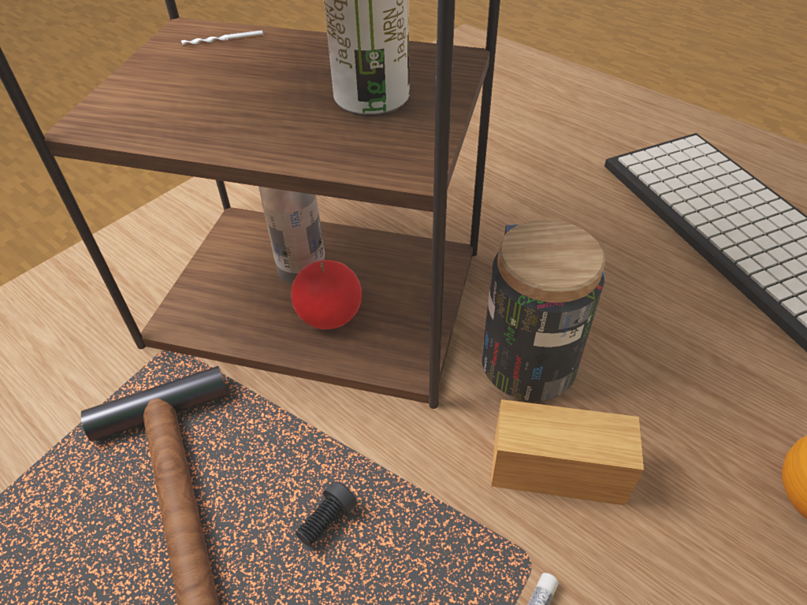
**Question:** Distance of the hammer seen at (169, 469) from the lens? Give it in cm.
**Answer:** Approximately 47.7 cm

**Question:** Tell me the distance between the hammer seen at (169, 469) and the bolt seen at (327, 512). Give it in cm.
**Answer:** Approximately 12.2 cm

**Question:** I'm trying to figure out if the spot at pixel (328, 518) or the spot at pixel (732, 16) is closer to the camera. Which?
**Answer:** The spot at pixel (328, 518)

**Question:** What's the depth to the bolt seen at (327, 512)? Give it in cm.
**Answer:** Approximately 46.0 cm

